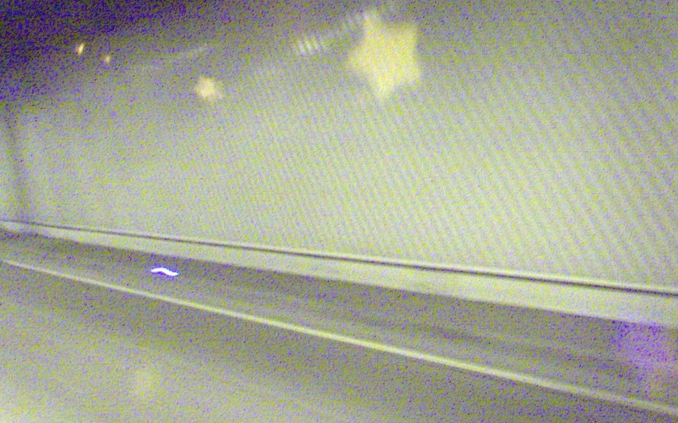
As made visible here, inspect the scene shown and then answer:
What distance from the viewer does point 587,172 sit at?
5874 millimetres

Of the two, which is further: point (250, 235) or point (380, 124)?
point (250, 235)

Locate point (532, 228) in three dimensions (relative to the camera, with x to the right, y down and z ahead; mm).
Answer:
(1799, 159, 6342)

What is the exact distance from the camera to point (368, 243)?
8119 millimetres

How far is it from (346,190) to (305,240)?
3.63ft

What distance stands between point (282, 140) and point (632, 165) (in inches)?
189

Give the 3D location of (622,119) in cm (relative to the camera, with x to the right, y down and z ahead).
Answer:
(238, -75, 559)

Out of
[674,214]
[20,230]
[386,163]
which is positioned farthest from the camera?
[20,230]

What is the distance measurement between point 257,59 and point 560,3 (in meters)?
4.65

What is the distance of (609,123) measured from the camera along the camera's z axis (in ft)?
18.6

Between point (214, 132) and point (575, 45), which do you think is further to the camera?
point (214, 132)

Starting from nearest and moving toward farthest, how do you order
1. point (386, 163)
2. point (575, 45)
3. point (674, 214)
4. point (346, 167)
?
point (674, 214)
point (575, 45)
point (386, 163)
point (346, 167)

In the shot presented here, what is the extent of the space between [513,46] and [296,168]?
11.6 ft

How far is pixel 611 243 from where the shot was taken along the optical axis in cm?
576

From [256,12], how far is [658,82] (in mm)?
5690

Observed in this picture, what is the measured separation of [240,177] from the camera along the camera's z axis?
32.4 feet

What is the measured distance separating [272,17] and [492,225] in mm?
4230

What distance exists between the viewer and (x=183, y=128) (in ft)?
36.1

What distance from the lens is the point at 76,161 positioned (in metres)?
14.4

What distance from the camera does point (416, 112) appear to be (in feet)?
23.8

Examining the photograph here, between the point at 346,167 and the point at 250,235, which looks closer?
the point at 346,167

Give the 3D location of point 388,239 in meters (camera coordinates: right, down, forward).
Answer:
(0.57, 0.30, 7.78)

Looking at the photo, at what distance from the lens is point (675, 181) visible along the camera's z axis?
5307mm
